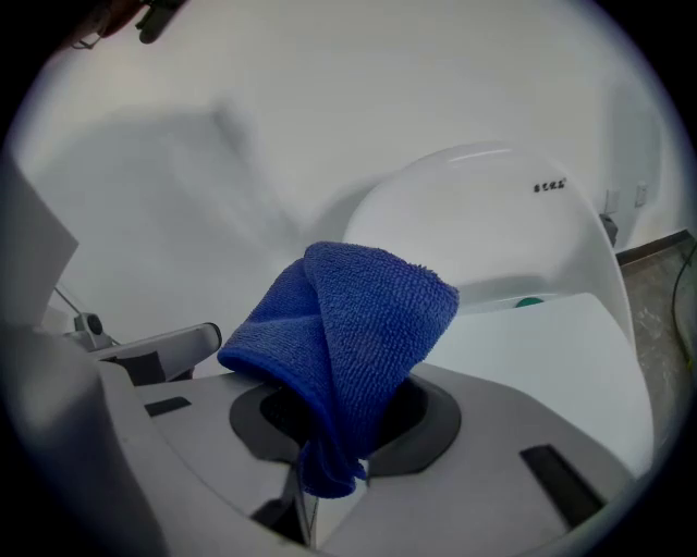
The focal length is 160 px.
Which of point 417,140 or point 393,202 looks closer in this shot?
point 393,202

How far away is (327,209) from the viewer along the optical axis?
0.559 metres

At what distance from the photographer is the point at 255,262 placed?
0.545m

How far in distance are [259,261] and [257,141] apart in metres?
0.432

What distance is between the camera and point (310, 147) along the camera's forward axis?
421 millimetres

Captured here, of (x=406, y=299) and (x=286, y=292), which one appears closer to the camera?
(x=406, y=299)

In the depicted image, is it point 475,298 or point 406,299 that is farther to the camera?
point 475,298

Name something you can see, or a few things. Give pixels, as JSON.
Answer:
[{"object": "cloth", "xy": [354, 321]}, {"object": "lid", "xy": [545, 342]}]

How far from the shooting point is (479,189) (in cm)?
15.3

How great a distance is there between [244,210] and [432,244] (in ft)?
2.077

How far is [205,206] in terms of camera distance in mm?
415

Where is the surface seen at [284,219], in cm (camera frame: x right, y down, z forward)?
(-26.6, -23.3, 63.2)

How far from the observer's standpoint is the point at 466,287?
8.24 inches

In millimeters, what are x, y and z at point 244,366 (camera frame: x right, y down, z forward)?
(-53, 46, 69)

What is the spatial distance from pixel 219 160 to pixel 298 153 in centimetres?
31.8

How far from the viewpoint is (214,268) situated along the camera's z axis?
0.425 metres

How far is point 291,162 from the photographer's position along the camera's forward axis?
0.468 meters

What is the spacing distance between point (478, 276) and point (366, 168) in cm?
41.5
